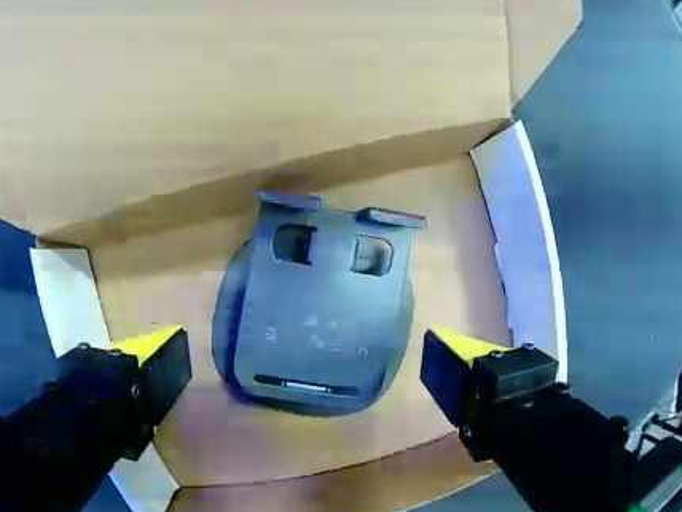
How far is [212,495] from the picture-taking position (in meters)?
0.139

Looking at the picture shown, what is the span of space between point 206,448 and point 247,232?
0.361 ft

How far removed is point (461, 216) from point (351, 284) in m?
0.063

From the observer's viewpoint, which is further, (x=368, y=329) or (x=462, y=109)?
(x=368, y=329)

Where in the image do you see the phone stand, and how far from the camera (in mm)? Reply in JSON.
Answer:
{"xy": [313, 318], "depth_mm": 119}

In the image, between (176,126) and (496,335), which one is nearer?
(176,126)

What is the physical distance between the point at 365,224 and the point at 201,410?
4.40 inches

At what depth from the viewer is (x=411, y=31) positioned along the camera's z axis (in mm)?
78

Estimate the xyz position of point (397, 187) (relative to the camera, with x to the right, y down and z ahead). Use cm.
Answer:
(2.4, -2.9, 14.1)

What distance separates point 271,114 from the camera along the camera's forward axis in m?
0.085

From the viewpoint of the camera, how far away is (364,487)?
0.146m

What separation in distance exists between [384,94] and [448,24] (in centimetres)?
3.0

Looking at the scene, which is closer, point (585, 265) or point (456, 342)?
point (456, 342)

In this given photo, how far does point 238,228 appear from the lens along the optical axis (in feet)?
0.436

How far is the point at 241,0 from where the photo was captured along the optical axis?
6.2cm

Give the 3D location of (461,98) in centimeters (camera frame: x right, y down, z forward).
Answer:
(4.0, -5.0, 9.6)

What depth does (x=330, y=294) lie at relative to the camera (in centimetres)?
11.9

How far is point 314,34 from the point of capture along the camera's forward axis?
73 mm
